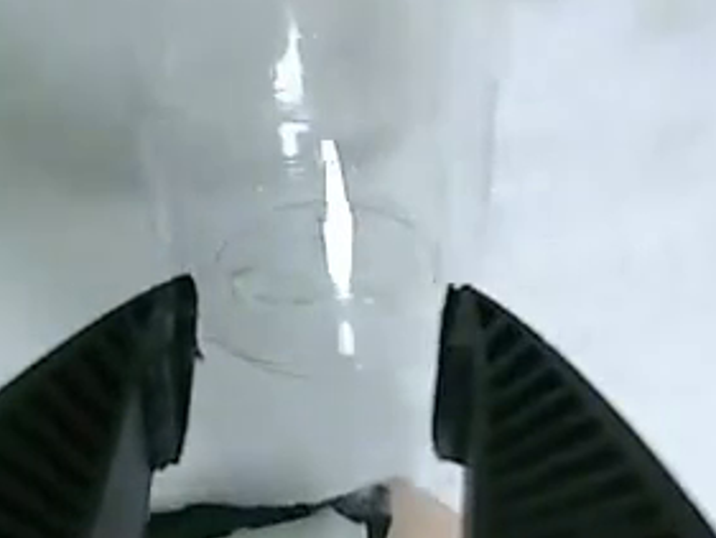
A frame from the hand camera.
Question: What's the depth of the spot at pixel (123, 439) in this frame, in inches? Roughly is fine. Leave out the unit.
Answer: 5

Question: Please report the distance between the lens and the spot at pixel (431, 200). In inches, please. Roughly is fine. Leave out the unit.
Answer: 7

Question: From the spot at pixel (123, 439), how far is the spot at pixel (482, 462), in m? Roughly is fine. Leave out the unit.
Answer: 0.04

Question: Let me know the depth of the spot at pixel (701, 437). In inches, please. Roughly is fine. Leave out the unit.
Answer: 8

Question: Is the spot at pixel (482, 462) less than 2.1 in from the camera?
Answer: no

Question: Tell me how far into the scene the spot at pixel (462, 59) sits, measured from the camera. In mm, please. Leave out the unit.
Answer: 157

